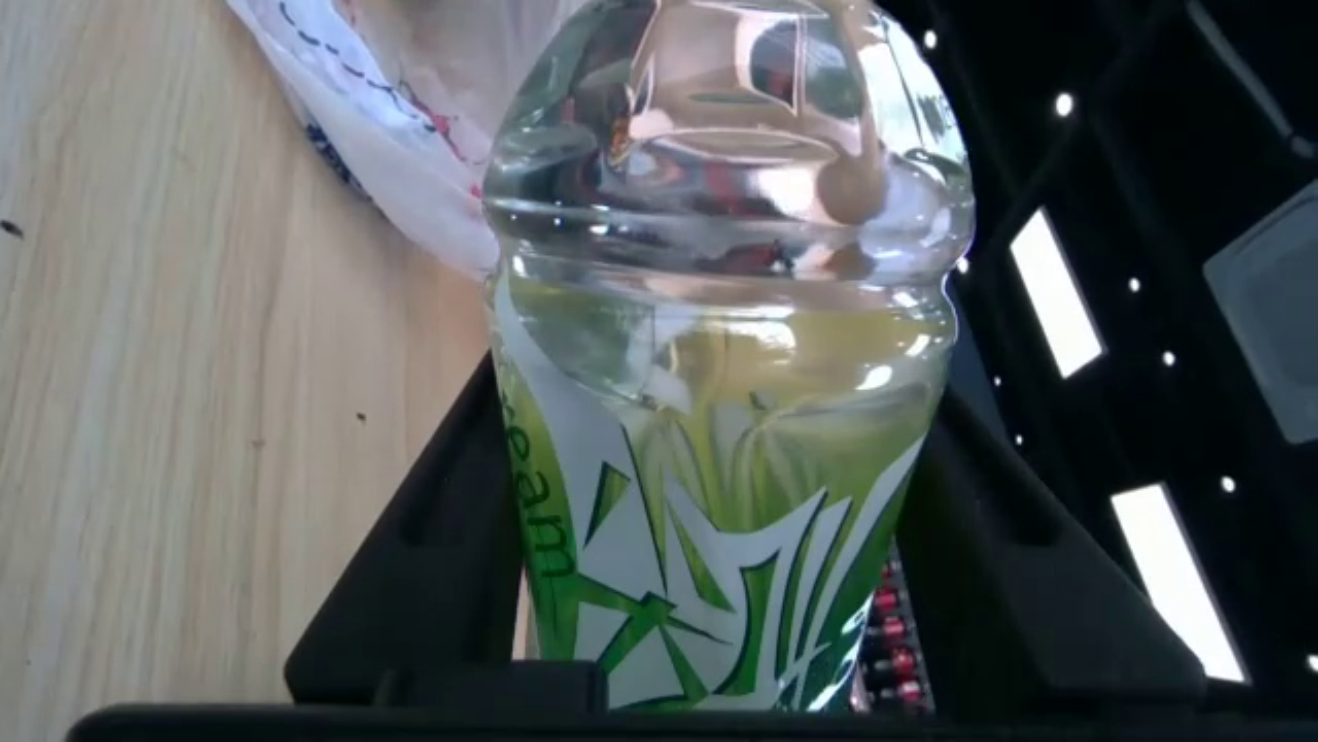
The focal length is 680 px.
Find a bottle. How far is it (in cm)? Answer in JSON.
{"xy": [730, 203], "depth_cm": 7.8}
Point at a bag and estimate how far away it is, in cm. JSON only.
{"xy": [367, 58], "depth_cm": 26.7}
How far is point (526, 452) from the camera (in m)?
0.090
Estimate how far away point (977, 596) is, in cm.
8.1
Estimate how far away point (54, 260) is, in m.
0.150
